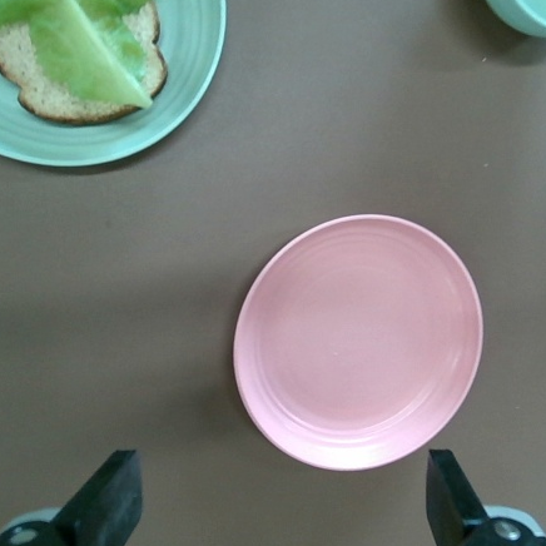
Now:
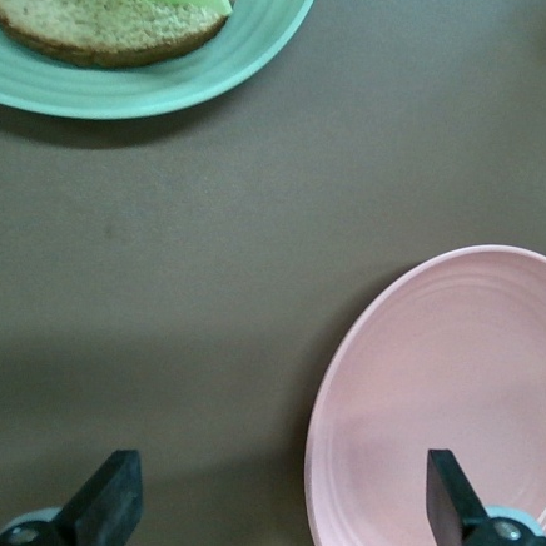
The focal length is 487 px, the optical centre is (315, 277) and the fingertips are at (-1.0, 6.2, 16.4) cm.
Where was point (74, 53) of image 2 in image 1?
[72, 122]
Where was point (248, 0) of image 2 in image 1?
[179, 63]
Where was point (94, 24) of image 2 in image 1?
[82, 102]
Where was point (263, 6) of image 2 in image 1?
[189, 66]
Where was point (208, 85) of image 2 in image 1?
[156, 130]
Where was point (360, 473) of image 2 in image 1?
[280, 365]
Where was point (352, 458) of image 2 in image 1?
[275, 356]
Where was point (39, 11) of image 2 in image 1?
[50, 101]
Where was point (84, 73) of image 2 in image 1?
[81, 129]
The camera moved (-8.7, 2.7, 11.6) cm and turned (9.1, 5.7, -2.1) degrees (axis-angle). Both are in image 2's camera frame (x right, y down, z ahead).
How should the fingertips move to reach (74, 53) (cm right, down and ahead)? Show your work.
In image 1: (72, 122)
Lens distortion: small
Corrected for the turn = (72, 122) rotated by (-9.1, -5.7, 2.1) degrees = (24, 188)
Parallax in y = 188 - 53 = 135 px
Pixels from centre = 188 - 277 = -89 px
Depth = (focal length * move down - pixels from centre * move ahead) / parallax = (487 * 2.7 - (-89) * 11.6) / 135 = (1314.9 - (-1032.4)) / 135 = 2347.3 / 135 = 17.4 cm
Right of the camera ~ -8.8 cm
Down from the camera ~ -8.1 cm
Offset = (right, down, depth) - fingertips = (-8.8, -8.1, 17.4) - (-1.0, 6.2, 16.4) = (-7.8, -14.3, 1.0) cm
Between the fingers? no
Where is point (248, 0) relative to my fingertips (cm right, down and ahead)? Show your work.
In image 1: (179, 63)
Lens distortion: small
Corrected for the turn = (179, 63) rotated by (-9.1, -5.7, 2.1) degrees = (141, 139)
Parallax in y = 139 - 0 = 139 px
Pixels from centre = 139 - 277 = -138 px
Depth = (focal length * move down - pixels from centre * move ahead) / parallax = (487 * 2.7 - (-138) * 11.6) / 139 = (1314.9 - (-1600.8)) / 139 = 2915.7 / 139 = 21.0 cm
Right of the camera = (x - centre x) * depth / focal length = (248 - 315) * 21.0 / 487 = -2.9 cm
Down from the camera = (y - centre y) * depth / focal length = (0 - 277) * 21.0 / 487 = -11.9 cm
Offset = (right, down, depth) - fingertips = (-2.9, -11.9, 21.0) - (-1.0, 6.2, 16.4) = (-1.9, -18.1, 4.6) cm
Between the fingers? no
